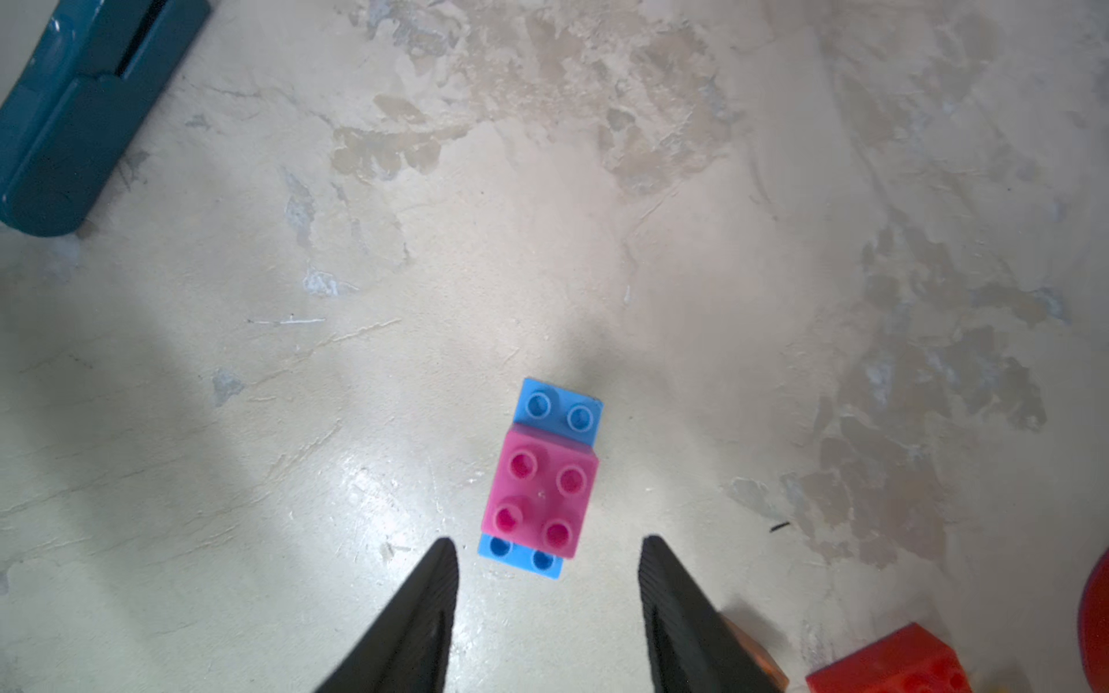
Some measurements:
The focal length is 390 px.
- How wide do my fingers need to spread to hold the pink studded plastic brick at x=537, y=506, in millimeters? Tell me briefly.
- That'd be about 32 mm.
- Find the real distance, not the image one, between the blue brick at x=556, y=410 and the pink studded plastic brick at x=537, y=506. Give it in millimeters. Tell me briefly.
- Somewhere around 33 mm.
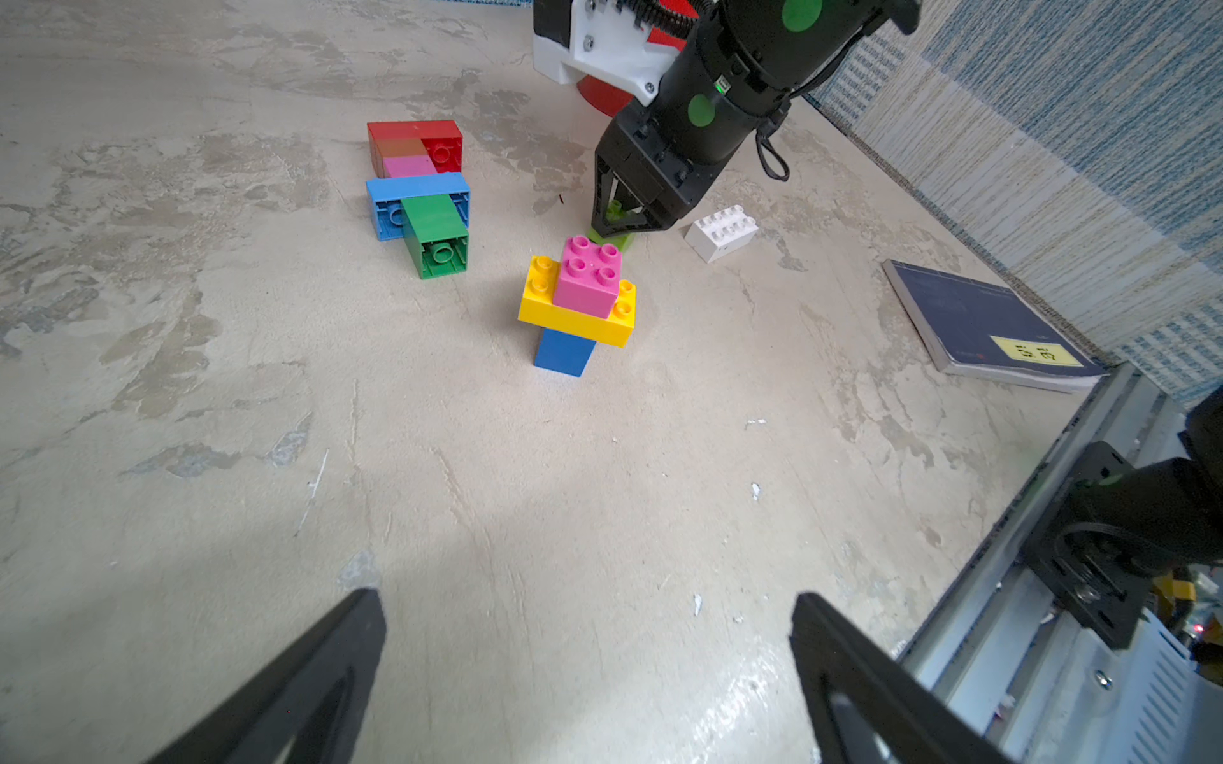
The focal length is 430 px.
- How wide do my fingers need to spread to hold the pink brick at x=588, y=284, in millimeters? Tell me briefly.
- That'd be about 30 mm.
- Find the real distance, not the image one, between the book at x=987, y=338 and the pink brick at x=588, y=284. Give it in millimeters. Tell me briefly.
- Somewhere around 433 mm.
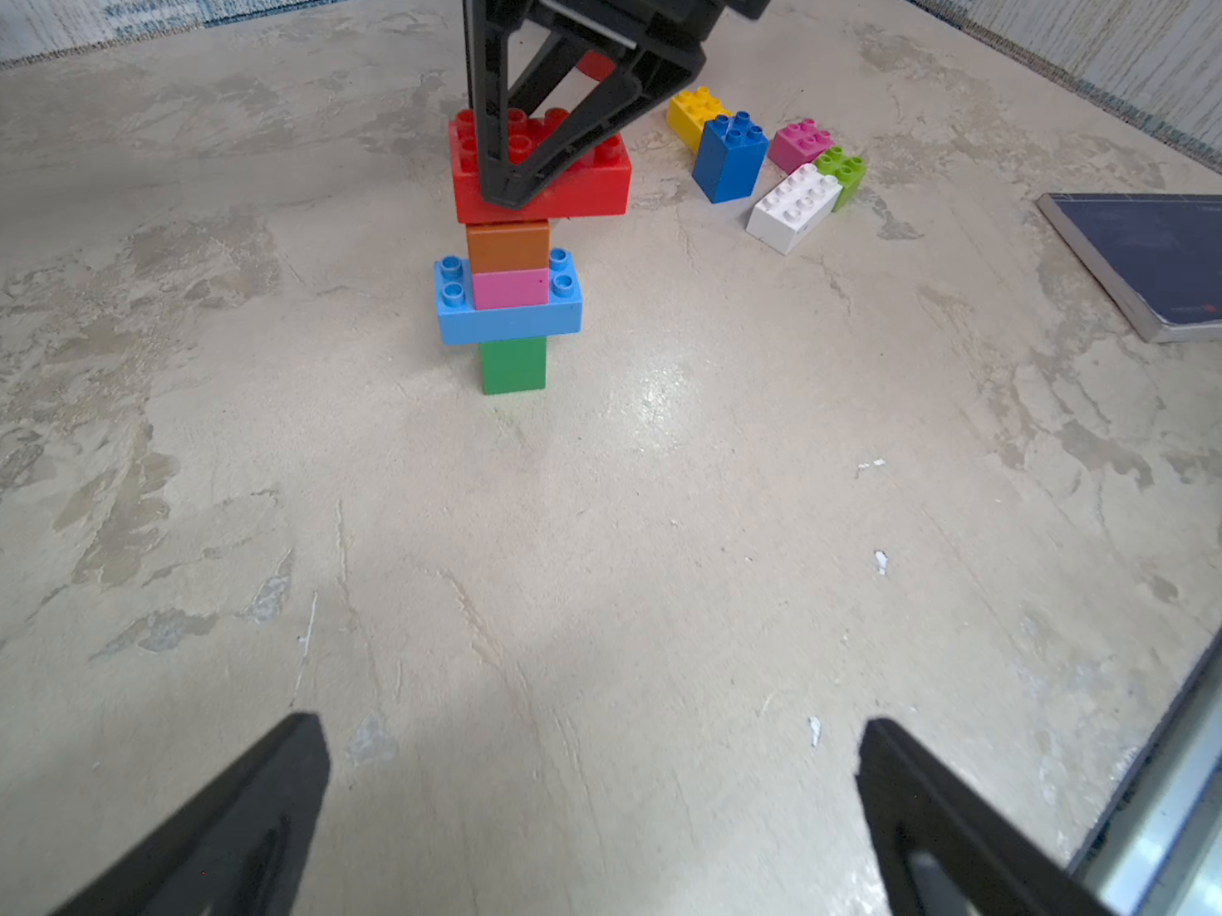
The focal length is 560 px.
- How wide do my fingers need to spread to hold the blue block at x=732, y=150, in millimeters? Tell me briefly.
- That'd be about 42 mm.
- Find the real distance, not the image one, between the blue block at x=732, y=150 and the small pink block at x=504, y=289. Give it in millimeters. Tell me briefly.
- Somewhere around 208 mm.
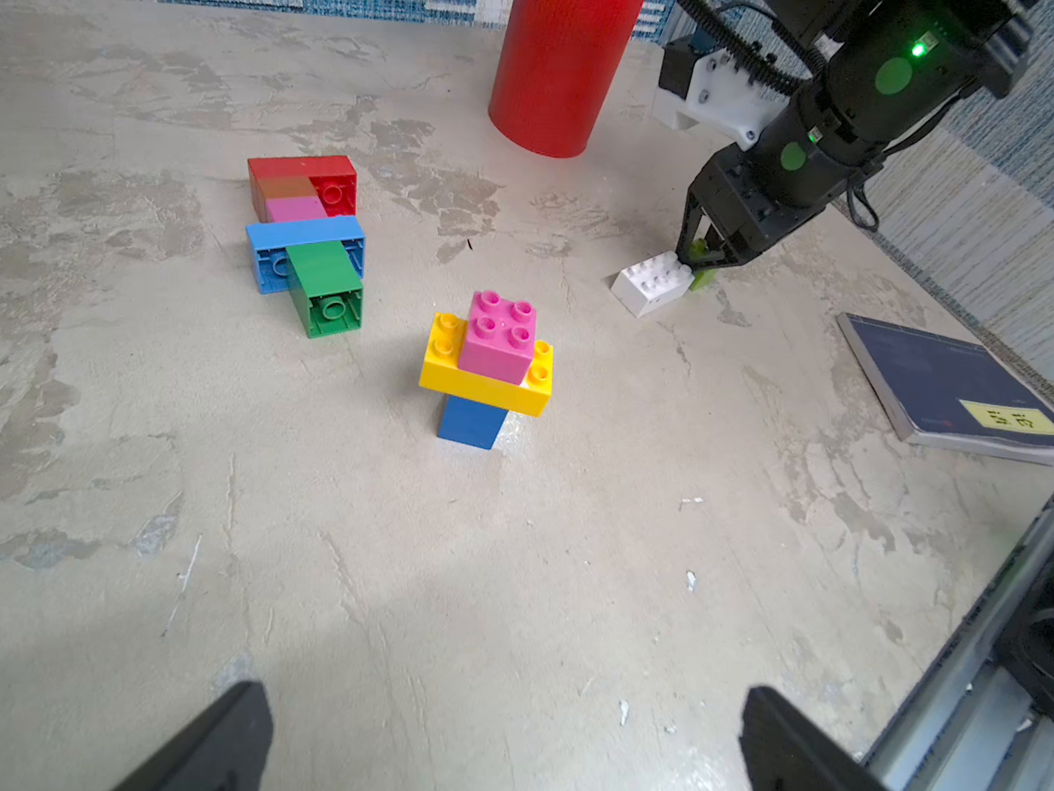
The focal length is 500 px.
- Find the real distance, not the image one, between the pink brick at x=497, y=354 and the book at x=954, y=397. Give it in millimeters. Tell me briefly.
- Somewhere around 442 mm.
